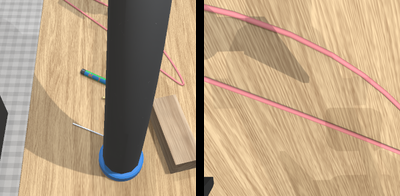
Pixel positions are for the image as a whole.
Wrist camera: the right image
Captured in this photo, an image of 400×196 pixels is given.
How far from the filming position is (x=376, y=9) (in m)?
0.175

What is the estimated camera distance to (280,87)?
7.44 inches

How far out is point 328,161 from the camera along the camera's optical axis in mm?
225

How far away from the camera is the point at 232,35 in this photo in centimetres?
16.8

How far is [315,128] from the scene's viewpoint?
20.9 cm

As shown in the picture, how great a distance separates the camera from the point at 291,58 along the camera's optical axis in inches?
7.11

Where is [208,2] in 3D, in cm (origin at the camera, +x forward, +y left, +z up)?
(15.7, 8.4, 8.5)

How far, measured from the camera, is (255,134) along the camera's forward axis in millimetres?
203

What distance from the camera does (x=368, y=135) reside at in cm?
21.9

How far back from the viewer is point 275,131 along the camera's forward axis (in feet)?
0.671

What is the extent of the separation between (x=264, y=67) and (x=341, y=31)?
83 mm

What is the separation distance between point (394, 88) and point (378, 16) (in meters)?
0.078

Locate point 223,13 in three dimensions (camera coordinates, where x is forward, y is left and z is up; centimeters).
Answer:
(15.8, 7.0, 7.5)

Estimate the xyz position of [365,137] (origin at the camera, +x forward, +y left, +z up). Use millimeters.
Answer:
(216, -76, -47)

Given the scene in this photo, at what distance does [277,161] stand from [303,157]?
0.104ft

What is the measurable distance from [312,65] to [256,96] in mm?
66
